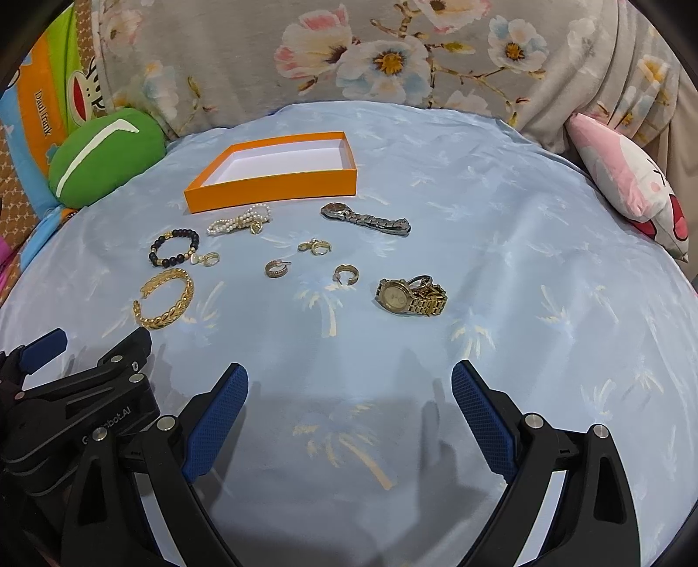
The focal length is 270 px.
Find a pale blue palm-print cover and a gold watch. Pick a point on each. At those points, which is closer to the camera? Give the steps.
Pale blue palm-print cover: pixel (350, 459), depth ≈ 11.1 cm
Gold watch: pixel (398, 296), depth ≈ 17.2 cm
Depths: 11.1 < 17.2
Closer to the camera: pale blue palm-print cover
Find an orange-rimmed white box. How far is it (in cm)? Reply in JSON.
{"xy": [301, 166], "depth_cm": 36.9}
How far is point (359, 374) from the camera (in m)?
0.14
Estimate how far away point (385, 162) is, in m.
0.38
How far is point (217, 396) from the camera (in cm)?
8.4
